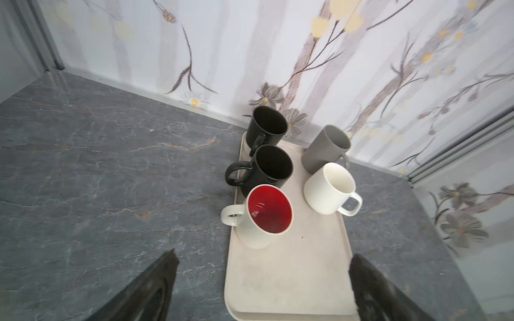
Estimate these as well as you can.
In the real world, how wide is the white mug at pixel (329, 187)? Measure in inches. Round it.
4 inches.
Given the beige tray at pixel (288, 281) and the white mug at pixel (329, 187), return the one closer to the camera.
The beige tray.
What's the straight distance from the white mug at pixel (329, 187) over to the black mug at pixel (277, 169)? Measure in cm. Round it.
11 centimeters.
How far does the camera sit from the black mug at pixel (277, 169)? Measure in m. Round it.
0.38 meters.
